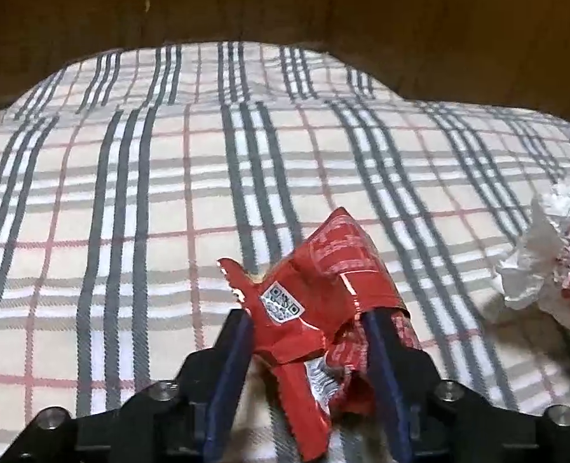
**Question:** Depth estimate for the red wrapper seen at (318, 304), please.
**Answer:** 13.2 cm.

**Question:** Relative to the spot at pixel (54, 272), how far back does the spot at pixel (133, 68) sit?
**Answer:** 25.1 cm.

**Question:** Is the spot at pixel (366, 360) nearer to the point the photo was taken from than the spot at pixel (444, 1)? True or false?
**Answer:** True.

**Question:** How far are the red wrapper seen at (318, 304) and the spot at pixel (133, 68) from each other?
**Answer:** 41.3 cm.

